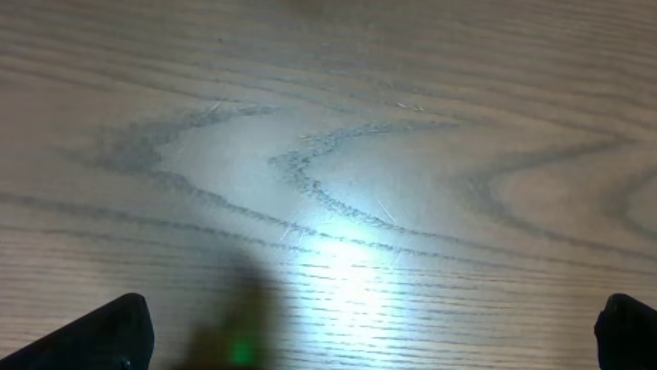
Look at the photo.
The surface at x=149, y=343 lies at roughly eleven centimetres from the camera.
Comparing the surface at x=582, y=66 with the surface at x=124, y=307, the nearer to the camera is the surface at x=124, y=307.
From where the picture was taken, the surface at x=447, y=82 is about twenty-six centimetres away.
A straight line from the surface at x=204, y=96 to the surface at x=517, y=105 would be eighteen centimetres long.
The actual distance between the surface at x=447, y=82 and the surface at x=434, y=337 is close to seventeen centimetres.
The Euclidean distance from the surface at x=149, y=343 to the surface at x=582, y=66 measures twenty-six centimetres.
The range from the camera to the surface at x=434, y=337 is thirty-two centimetres.
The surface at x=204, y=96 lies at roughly twenty-six centimetres from the camera.
